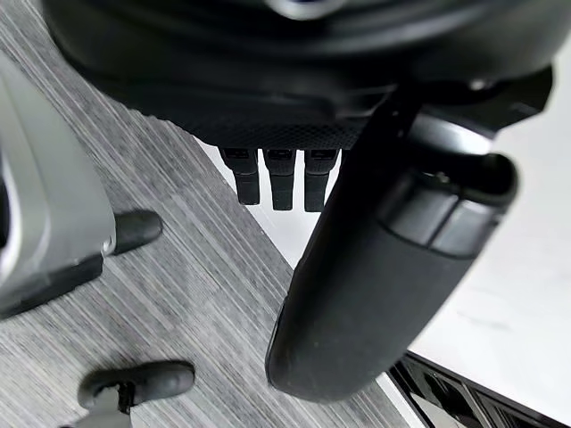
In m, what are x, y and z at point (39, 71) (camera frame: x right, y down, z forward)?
(-0.453, -0.271, 0.451)

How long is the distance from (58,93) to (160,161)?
7.70 inches

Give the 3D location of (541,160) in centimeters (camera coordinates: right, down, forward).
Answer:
(10.1, -2.8, 11.2)

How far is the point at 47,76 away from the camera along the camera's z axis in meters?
0.455

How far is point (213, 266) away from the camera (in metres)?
0.553

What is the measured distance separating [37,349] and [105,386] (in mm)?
130

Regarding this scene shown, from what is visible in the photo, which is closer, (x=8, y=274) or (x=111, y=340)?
(x=8, y=274)

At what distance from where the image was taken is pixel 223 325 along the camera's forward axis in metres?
0.557

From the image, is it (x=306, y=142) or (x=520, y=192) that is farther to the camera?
(x=520, y=192)

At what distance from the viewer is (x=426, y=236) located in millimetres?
38

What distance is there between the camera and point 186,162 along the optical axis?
0.538 meters

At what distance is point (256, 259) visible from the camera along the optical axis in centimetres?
58.8

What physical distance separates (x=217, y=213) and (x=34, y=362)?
0.397 m

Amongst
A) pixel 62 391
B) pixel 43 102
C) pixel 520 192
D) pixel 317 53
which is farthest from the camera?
pixel 62 391

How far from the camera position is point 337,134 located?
0.239ft

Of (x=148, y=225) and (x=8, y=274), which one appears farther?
(x=148, y=225)

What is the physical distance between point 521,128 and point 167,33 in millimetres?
133

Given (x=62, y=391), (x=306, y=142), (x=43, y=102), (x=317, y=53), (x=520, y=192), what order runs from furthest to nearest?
(x=62, y=391), (x=43, y=102), (x=520, y=192), (x=306, y=142), (x=317, y=53)

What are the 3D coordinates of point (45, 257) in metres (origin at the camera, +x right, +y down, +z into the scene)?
(-0.150, 0.018, 0.156)

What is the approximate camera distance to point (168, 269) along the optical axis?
1.710 ft

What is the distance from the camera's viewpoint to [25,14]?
44.3 cm

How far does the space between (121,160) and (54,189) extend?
0.402m
